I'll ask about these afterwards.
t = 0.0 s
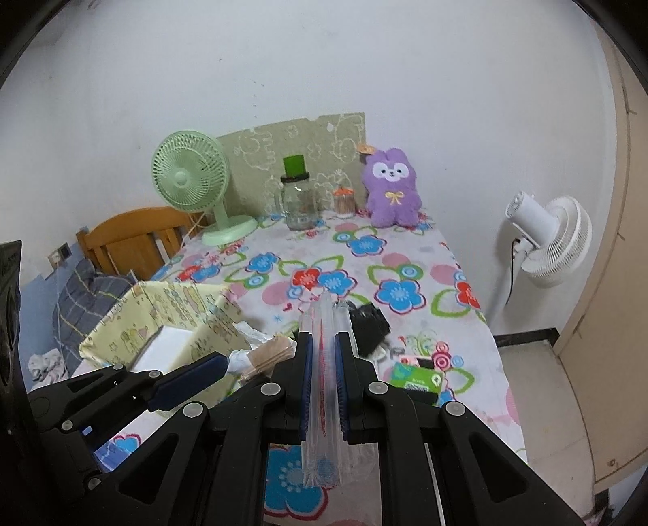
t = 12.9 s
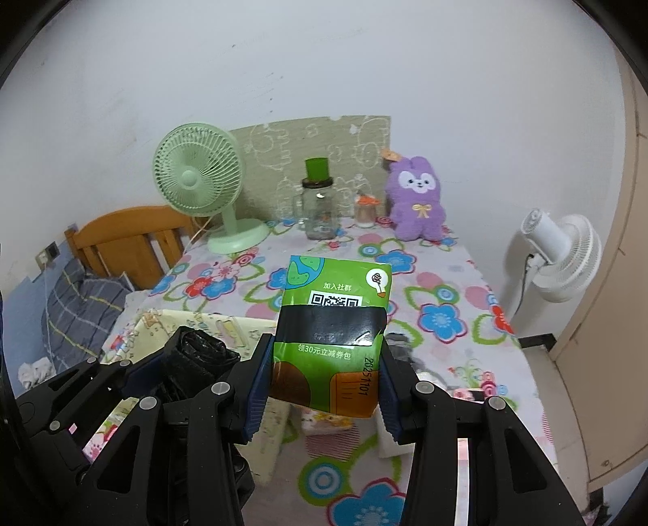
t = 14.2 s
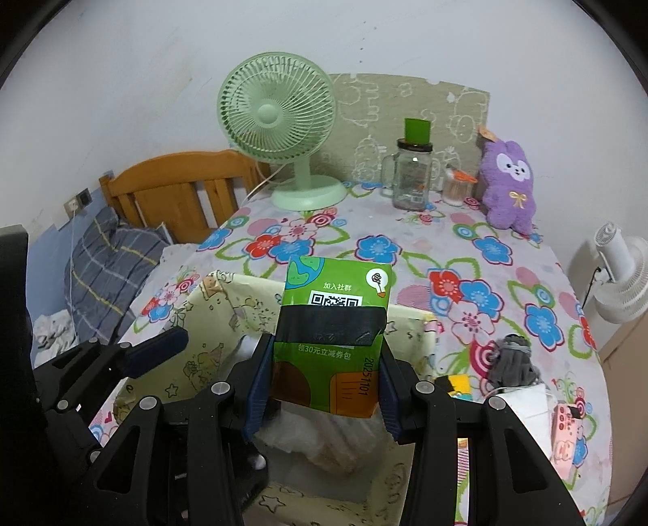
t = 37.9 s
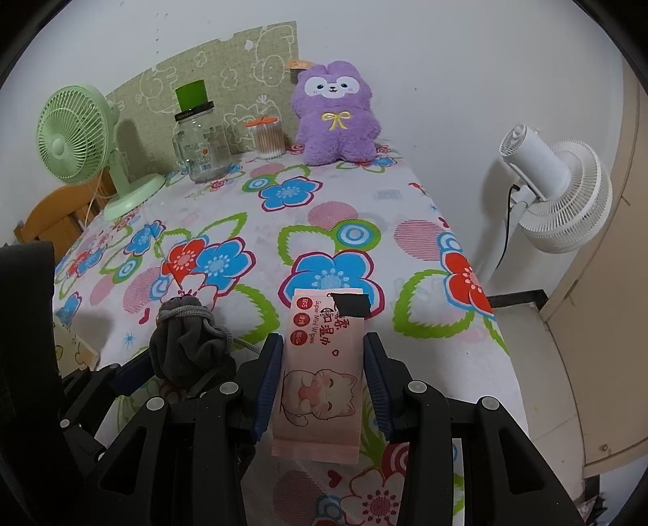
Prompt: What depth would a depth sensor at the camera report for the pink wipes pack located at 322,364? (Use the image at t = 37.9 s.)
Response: 11.3 centimeters

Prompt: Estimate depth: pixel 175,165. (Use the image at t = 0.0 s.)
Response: 46.8 centimeters

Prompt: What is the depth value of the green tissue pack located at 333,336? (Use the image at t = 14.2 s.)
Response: 10.3 centimeters

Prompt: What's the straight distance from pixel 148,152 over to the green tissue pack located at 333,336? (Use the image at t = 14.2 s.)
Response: 101.8 centimeters

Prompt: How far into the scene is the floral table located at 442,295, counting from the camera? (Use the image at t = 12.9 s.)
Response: 39.6 centimeters

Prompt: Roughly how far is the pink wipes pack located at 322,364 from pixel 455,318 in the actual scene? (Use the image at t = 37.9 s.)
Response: 11.0 centimeters

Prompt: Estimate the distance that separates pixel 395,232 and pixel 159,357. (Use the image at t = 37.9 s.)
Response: 22.6 centimeters

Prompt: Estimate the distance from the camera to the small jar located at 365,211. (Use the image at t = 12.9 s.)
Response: 59.8 centimeters

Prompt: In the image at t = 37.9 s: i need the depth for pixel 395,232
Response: 23.5 centimeters

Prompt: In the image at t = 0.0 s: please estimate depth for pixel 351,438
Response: 6.8 centimeters

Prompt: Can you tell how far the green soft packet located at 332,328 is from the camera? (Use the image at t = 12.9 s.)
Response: 10.5 centimeters

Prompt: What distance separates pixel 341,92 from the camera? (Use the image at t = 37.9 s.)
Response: 32.3 centimeters

